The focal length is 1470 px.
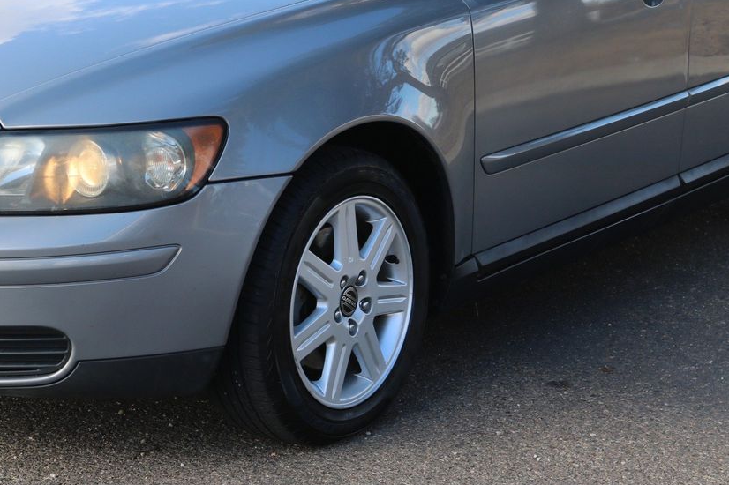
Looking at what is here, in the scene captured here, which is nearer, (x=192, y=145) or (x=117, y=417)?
(x=192, y=145)

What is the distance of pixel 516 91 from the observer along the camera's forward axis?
12.6 feet

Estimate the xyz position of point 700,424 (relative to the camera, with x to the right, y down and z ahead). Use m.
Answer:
(0.83, 0.45, 3.74)

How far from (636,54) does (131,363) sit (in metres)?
1.93

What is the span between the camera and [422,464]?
11.3 feet

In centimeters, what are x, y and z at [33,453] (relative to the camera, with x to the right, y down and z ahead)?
(-77, 49, 340)

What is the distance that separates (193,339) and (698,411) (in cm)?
141

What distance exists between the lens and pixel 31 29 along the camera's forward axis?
10.9 feet

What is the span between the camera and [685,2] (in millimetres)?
4502

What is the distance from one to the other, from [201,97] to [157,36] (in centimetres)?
24

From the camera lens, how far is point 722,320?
457cm

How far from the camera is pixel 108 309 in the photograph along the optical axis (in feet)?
9.86

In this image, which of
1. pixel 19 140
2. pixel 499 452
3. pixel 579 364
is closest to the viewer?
pixel 19 140

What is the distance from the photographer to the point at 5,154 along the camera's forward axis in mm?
2962

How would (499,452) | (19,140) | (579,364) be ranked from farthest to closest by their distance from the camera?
(579,364) → (499,452) → (19,140)

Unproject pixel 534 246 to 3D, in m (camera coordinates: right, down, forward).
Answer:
(0.46, 0.01, 4.06)

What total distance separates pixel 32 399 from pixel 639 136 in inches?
76.0

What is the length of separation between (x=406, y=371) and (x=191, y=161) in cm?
93

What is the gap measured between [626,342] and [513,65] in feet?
3.23

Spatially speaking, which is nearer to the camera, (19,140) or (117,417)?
(19,140)

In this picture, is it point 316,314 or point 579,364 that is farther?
point 579,364

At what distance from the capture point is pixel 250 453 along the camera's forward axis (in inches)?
136

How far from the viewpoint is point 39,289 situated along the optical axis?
295 centimetres
